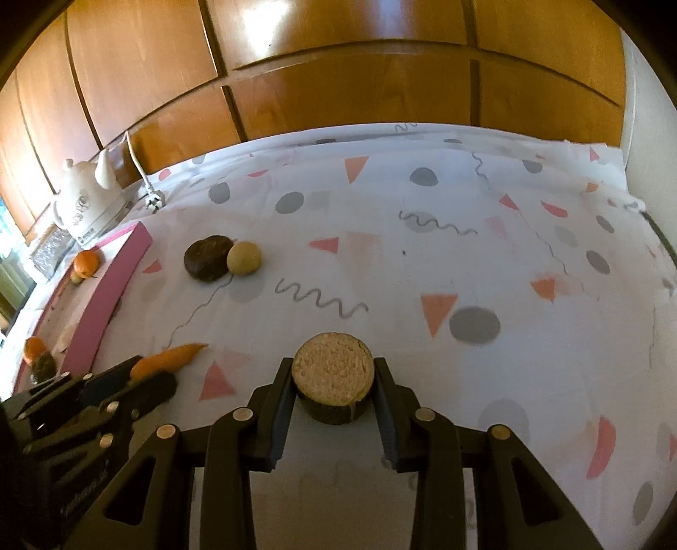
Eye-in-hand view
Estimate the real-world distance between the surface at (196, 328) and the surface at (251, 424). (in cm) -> 11.4 centimetres
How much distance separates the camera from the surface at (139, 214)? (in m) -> 0.342 metres
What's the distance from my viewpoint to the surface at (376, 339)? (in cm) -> 13.7 centimetres
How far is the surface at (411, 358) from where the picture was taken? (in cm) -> 12.6 centimetres
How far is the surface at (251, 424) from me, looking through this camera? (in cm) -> 7.2 centimetres
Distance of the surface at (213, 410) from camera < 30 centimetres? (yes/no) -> yes
